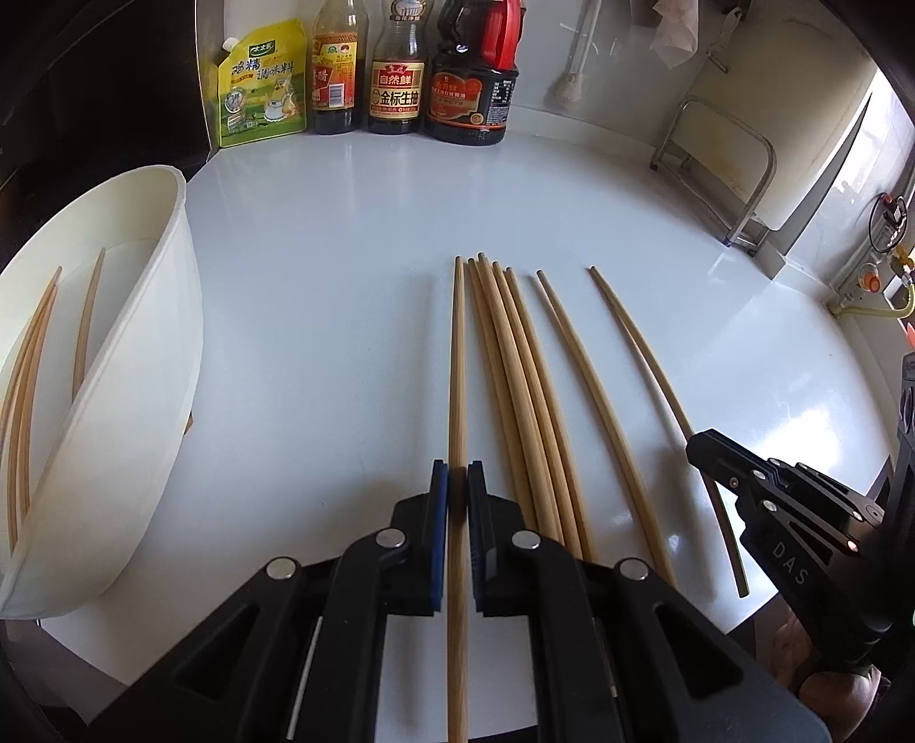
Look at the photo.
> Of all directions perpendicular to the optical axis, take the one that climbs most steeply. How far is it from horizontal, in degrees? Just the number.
34
